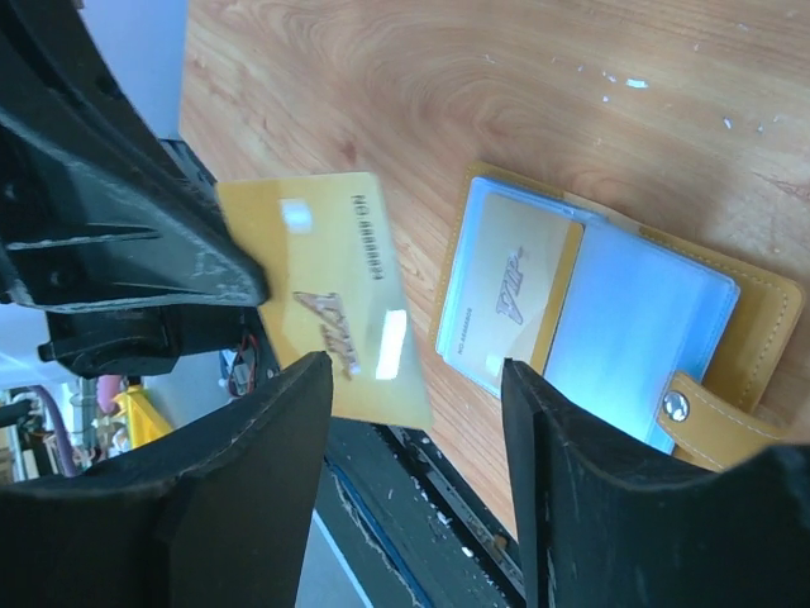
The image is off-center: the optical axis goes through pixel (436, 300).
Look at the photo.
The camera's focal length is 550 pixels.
Where is the gold VIP card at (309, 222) located with respect to the camera? Answer as x, y, z in cm, with axes x right, y down, z forward. -> (-3.5, -2.2, 15.2)
